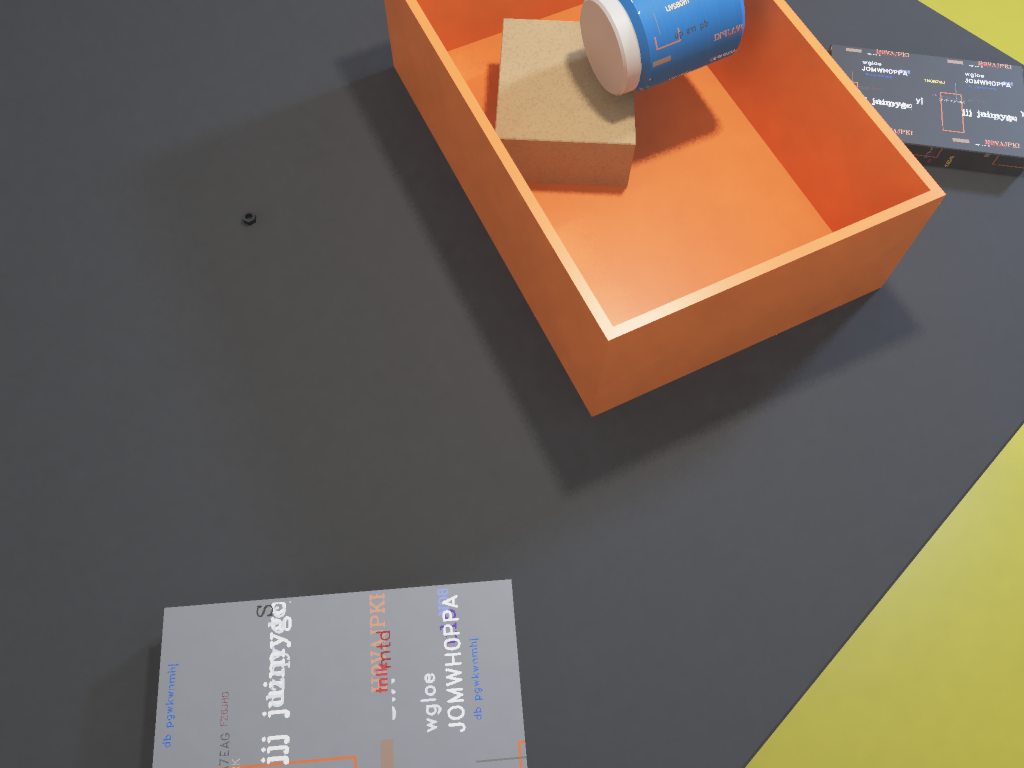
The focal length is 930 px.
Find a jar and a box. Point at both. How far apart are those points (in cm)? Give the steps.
Jar: at (657, 39), depth ≈ 68.5 cm
Box: at (560, 108), depth ≈ 74.2 cm
Gap across the image ≈ 7.6 cm
Depth gap = 74.2 - 68.5 = 5.7 cm
Total distance = √(gap across the image² + depth gap²) = √(7.6² + 5.7²) = 9.5 cm
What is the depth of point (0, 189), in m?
0.774
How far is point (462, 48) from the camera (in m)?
0.841
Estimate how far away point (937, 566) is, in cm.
159.1
